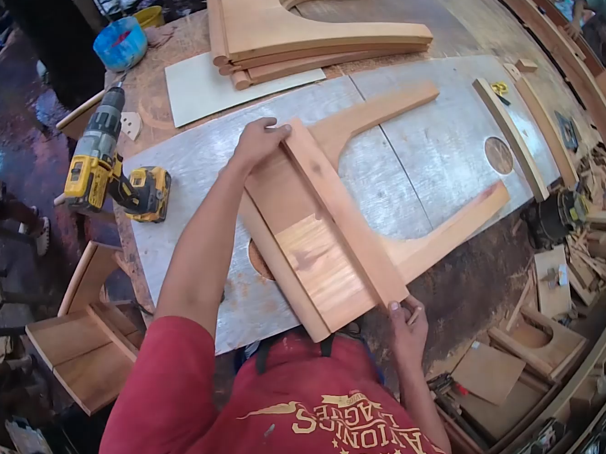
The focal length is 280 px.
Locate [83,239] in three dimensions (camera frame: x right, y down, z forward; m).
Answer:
(-1.528, 0.101, 1.514)

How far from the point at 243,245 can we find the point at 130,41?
0.67 m

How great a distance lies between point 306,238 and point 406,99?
0.42m

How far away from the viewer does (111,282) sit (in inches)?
53.42

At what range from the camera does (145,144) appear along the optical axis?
1.897 feet

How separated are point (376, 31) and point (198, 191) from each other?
56.5cm

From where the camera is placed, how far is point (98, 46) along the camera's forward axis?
0.53 meters

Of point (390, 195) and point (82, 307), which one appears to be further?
point (82, 307)

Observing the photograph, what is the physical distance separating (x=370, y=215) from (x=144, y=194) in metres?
0.45

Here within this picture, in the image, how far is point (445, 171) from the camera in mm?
593

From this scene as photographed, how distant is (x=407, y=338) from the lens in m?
0.41

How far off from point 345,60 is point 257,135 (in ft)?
1.20

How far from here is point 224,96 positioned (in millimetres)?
600

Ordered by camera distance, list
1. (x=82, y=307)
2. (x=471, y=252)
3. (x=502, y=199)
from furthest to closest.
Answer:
(x=471, y=252) → (x=82, y=307) → (x=502, y=199)

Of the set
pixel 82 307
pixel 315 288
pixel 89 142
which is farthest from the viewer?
pixel 82 307

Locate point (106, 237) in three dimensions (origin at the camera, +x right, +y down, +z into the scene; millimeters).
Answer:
(-1201, 72, 1418)

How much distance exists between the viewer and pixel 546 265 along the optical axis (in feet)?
4.69

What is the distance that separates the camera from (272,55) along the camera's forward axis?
0.55 m

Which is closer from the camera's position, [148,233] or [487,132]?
[148,233]

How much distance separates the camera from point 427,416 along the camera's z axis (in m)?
0.36

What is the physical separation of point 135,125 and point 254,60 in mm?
335

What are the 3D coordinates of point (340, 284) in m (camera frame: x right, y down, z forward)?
(0.067, 0.104, 0.499)

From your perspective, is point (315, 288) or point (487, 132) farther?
point (487, 132)
